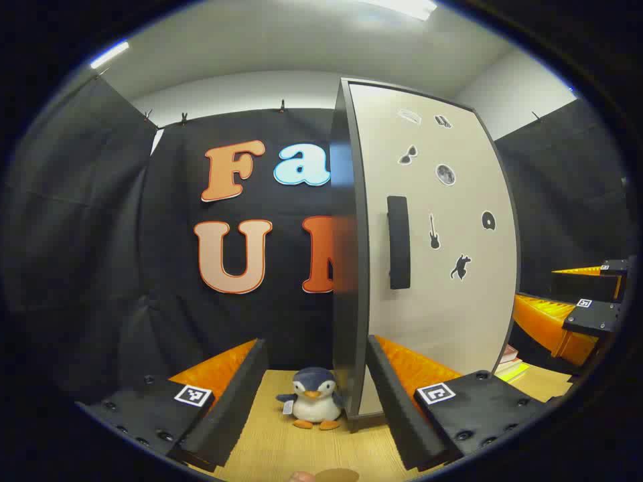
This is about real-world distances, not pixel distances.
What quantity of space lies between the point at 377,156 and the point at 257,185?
0.579 metres

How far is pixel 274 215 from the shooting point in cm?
76.9

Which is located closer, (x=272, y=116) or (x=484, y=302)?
(x=484, y=302)

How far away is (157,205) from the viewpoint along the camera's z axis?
0.705 m

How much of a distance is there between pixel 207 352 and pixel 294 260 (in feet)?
2.013

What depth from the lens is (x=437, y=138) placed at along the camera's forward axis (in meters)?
0.339

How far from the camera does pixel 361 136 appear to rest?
332 millimetres

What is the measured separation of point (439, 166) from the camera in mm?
329

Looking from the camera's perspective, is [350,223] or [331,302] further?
[331,302]

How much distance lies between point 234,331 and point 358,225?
2.305 ft

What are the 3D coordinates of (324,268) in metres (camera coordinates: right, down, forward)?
(0.011, 0.110, 0.741)

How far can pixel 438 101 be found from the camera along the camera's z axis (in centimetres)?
36.5

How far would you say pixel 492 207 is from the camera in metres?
0.333

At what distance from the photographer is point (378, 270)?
30.4cm

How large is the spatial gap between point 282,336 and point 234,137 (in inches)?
38.76

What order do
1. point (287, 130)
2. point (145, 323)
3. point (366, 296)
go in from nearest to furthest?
point (366, 296) < point (145, 323) < point (287, 130)

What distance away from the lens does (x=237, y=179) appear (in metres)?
0.779

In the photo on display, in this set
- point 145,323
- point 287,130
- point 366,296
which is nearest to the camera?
point 366,296

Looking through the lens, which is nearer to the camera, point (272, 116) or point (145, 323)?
point (145, 323)

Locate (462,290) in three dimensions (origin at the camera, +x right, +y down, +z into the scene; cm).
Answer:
(24.7, 9.6, 30.7)

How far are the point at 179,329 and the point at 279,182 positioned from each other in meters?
0.812

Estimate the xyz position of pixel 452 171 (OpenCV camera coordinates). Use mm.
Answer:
(247, -148, 329)

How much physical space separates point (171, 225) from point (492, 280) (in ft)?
3.452
